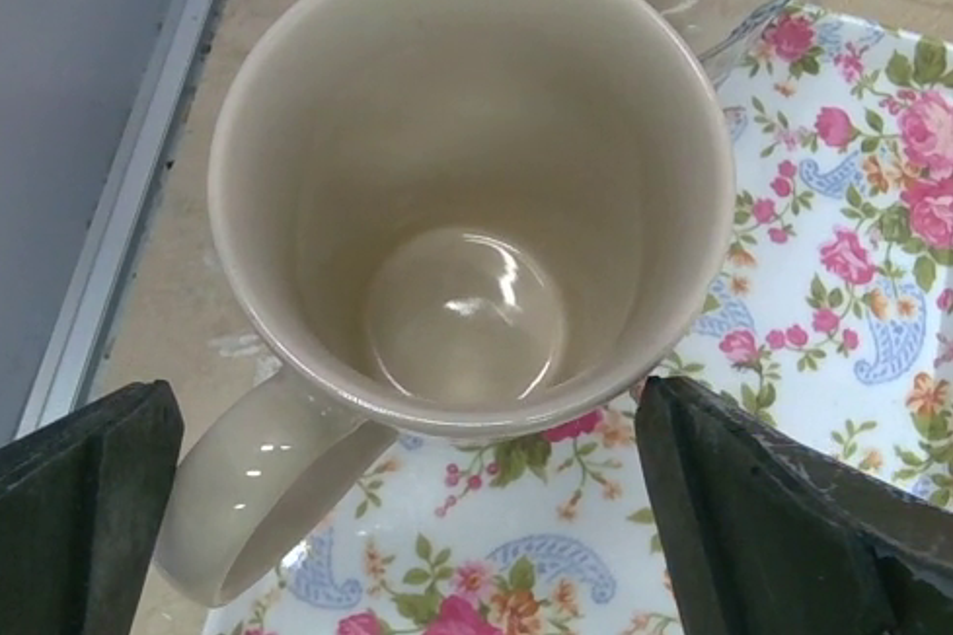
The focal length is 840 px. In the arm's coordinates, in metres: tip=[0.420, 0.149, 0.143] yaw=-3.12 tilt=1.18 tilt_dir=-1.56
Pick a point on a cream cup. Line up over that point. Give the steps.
Cream cup: pixel (476, 191)
Going straight down, the gripper lands at: (411, 398)
Offset right in the picture ≈ 0.016 m
Offset up in the picture ≈ 0.074 m
Picture right, in the arm's axes = (cos(yaw), sin(yaw)) = (cos(-3.12), sin(-3.12)) = (-1.000, -0.022)
Picture up, in the arm's axes = (-sin(yaw), cos(yaw)) = (0.022, -1.000)
Move = offset right × picture right + offset up × picture up = 0.016 × (-1.000, -0.022) + 0.074 × (0.022, -1.000) = (-0.014, -0.074) m
New position = tip + move = (0.420, 0.149) + (-0.014, -0.074) = (0.406, 0.075) m
Length of the move = √((-0.014)² + (-0.074)²) = 0.075 m
Lined up to begin with (within 0.02 m)? 0.075 ≥ 0.02, so no
